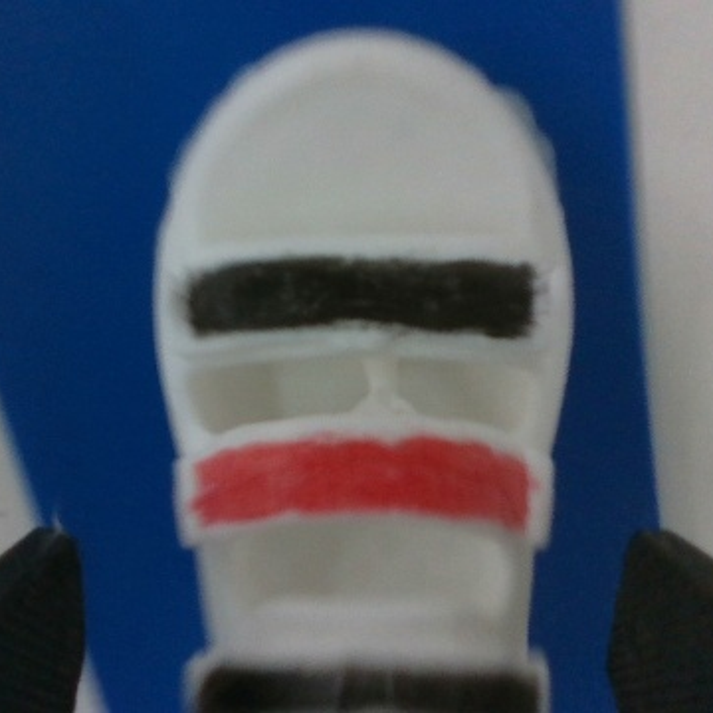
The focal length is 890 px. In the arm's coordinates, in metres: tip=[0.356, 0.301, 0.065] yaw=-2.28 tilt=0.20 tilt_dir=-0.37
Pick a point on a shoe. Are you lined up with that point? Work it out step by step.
Shoe: at (357, 298)
Where the gripper would land: (349, 593)
Error right in the image: about 0.000 m
Error up in the image: about 0.040 m
Image right, in the arm's axes = (cos(yaw), sin(yaw)) = (cos(-2.28), sin(-2.28)) = (-0.651, -0.759)
Image up, in the arm's axes = (-sin(yaw), cos(yaw)) = (0.759, -0.651)
Move = error right * image right + error up * image up = 0.000 * (-0.651, -0.759) + 0.040 * (0.759, -0.651) = (0.030, -0.026) m
Target = tip + move = (0.356, 0.301) + (0.030, -0.026) = (0.386, 0.275) m
Length of the move = sqrt(0.030^2 + (-0.026)^2) = 0.040 m
Lined up (within 0.02 m)? 0.040 >= 0.02, so no
